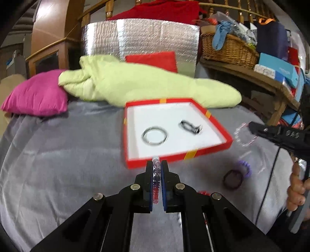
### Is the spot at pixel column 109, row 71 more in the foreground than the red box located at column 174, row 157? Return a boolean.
false

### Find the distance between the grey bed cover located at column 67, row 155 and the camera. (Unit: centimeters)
23.9 centimeters

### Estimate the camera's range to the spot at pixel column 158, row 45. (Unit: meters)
0.799 meters

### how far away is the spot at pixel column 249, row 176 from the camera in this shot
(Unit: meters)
0.201 meters

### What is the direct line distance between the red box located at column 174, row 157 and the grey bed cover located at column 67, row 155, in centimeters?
26.0 centimeters

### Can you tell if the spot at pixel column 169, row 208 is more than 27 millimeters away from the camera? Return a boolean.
true

